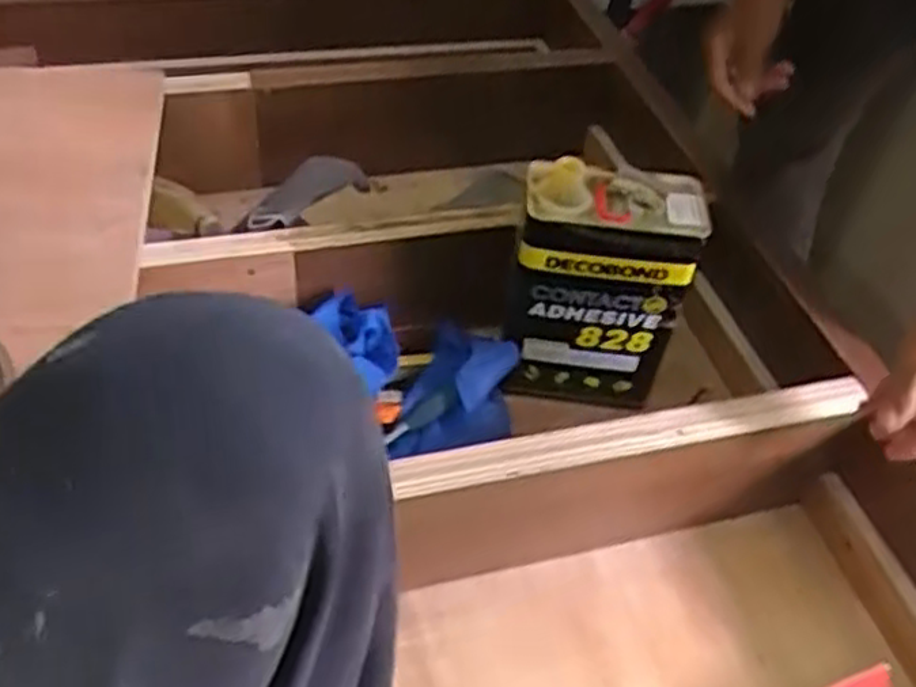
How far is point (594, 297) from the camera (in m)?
0.836
